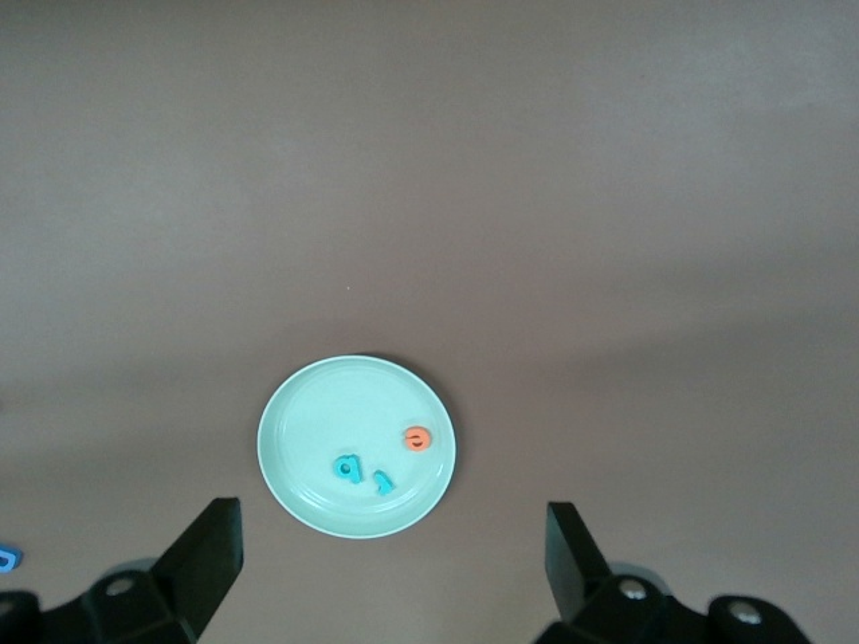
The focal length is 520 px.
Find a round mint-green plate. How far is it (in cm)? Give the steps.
Pixel: (341, 415)
Edges: (258, 447), (455, 447)
Span in pixels = 455 - 258 = 197 px
Physical span ≈ 19.9 cm
Depth = focal length × physical span / span in pixels = 520 × 19.9 / 197 = 52.5 cm
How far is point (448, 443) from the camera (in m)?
0.519
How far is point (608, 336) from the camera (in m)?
0.514
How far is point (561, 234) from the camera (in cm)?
49.3
